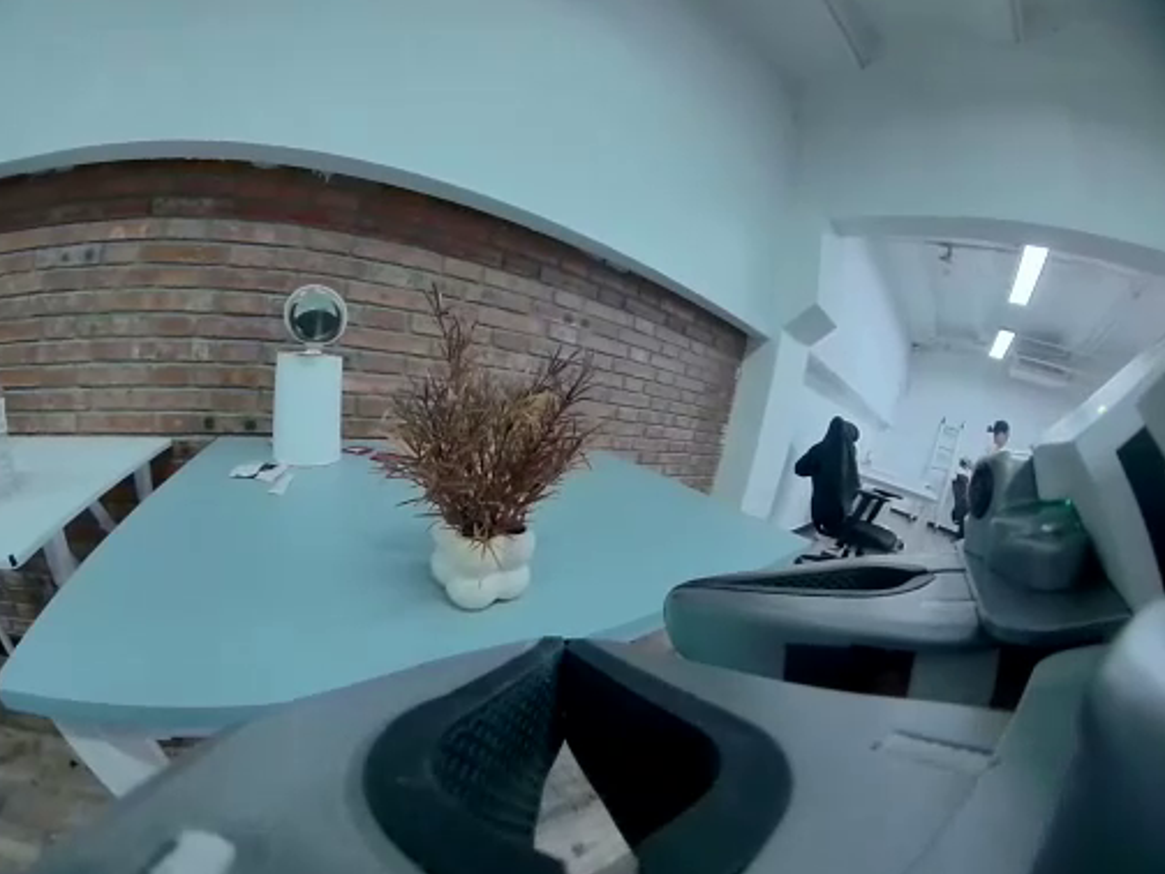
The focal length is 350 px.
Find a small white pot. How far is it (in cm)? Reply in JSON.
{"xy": [477, 574], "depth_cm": 30.9}
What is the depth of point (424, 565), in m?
0.374
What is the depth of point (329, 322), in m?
0.610
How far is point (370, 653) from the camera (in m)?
0.240
